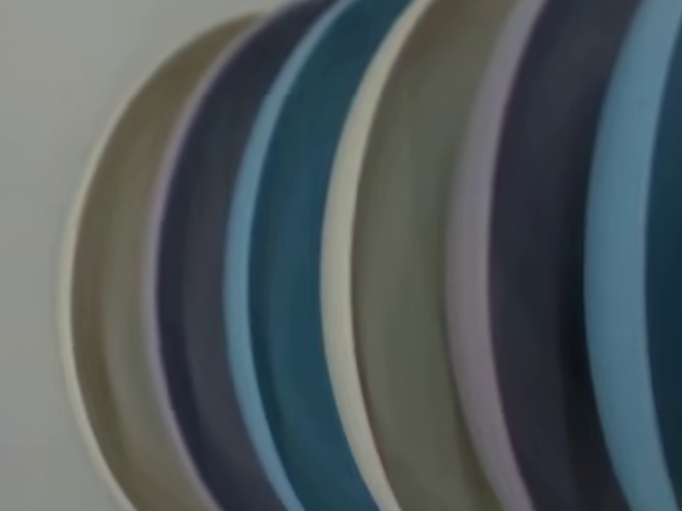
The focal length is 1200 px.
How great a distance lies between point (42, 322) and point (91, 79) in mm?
89

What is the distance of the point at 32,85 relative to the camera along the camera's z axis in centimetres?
42.3

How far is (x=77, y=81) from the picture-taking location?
43.2 centimetres

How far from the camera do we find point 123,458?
381 mm

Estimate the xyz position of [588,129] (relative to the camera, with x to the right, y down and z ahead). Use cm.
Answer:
(5.2, -2.7, 25.6)

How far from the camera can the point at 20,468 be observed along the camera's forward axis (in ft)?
1.318

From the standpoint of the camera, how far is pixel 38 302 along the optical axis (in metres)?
0.412

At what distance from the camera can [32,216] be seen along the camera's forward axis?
415 millimetres

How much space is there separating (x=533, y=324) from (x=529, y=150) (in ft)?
0.120

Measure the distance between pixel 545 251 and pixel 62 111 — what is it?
22.8 centimetres

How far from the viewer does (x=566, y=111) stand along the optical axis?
25.7 centimetres

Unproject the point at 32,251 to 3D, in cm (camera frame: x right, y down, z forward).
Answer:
(-10.4, -0.1, 41.3)

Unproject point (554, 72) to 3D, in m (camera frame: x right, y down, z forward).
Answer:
(0.045, -0.039, 0.258)

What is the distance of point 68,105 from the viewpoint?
0.429 m

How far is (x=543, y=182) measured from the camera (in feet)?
0.834
